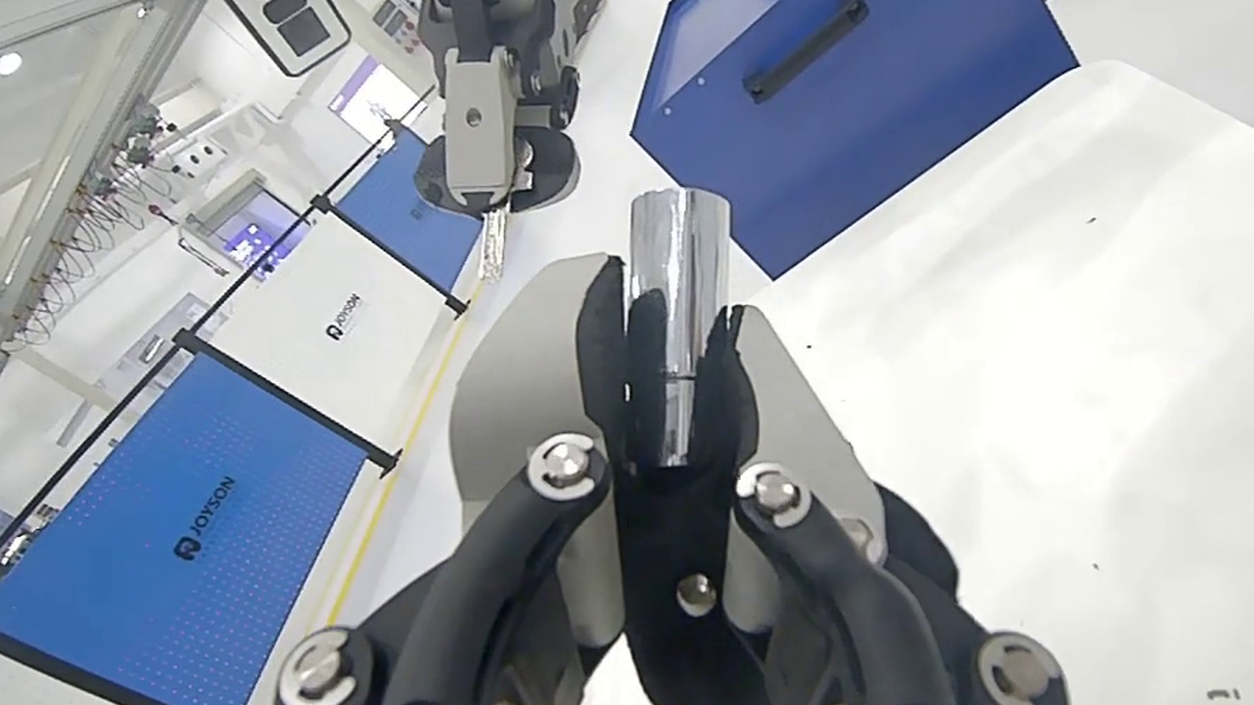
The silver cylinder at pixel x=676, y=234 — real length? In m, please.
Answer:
0.052
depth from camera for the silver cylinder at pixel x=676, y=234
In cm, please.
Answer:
12.7
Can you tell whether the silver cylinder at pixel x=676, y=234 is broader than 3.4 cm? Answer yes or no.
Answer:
No
